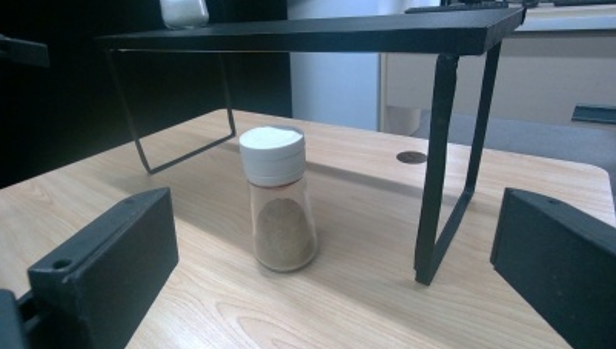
**Question:** Kindly provide the distance between the spot at pixel 52,111 and the spot at pixel 461,248. [m] Reply in plain English.
**Answer:** The distance separating the spot at pixel 52,111 and the spot at pixel 461,248 is roughly 1.177 metres.

**Question:** Would the spot at pixel 564,314 be farther from the viewpoint than the spot at pixel 203,119? True or false?
**Answer:** false

**Question:** does the spot at pixel 587,37 sit further than 2.4 metres away from the lens
True or false?
**Answer:** false

**Question:** The spot at pixel 203,119 to the spot at pixel 346,237, how far (m)? Reply in plain English.
**Answer:** A string stretched from the spot at pixel 203,119 to the spot at pixel 346,237 would measure 0.779 metres.

